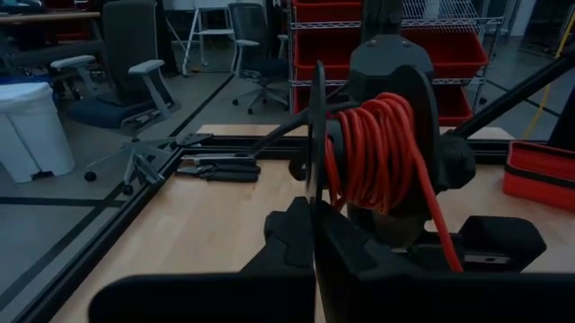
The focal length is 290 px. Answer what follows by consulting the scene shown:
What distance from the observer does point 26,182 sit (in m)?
2.005

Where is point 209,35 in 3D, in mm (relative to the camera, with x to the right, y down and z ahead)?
(-1305, -2114, 4747)

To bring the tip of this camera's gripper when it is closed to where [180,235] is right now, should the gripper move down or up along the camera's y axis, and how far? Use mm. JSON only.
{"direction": "down", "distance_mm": 83}

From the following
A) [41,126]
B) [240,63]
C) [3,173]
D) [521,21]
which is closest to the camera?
[41,126]

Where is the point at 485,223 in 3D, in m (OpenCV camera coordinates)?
(0.131, 0.040, 0.193)

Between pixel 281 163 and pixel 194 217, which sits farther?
pixel 281 163

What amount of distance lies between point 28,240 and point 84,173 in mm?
677

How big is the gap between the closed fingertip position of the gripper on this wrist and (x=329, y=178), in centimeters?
1.5

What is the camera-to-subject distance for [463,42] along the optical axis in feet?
5.959

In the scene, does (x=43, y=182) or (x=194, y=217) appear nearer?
(x=194, y=217)

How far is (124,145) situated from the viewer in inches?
82.66

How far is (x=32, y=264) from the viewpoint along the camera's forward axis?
1374 millimetres

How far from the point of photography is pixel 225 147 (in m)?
0.612

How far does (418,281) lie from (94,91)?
2.463 meters

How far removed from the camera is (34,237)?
1.534 meters

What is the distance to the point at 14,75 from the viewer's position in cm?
242.9

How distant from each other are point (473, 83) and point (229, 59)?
3.888 m

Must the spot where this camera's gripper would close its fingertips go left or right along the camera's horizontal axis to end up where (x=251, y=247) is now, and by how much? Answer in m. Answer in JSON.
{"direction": "left", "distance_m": 0.061}

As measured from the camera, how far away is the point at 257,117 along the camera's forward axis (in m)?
2.929

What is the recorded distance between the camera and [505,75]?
11.797 feet

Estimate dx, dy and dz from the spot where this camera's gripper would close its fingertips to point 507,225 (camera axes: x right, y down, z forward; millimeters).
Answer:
(135, 22, 82)

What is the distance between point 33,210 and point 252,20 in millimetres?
2453

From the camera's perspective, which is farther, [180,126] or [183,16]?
[183,16]

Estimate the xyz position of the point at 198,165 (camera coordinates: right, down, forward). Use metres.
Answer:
(-0.178, 0.003, 0.566)

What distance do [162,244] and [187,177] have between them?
17.4 centimetres

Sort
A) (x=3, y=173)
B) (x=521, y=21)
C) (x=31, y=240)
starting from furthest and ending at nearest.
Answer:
(x=521, y=21)
(x=3, y=173)
(x=31, y=240)

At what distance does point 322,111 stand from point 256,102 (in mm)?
3274
